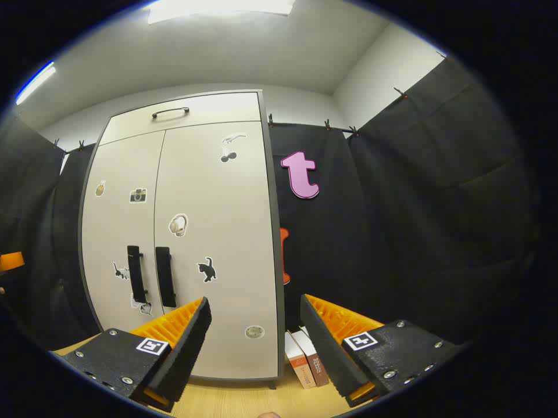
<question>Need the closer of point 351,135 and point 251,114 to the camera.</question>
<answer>Point 251,114.</answer>
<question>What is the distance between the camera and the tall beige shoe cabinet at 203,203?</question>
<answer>363 millimetres.</answer>
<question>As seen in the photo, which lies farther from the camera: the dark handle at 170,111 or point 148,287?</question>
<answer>The dark handle at 170,111.</answer>
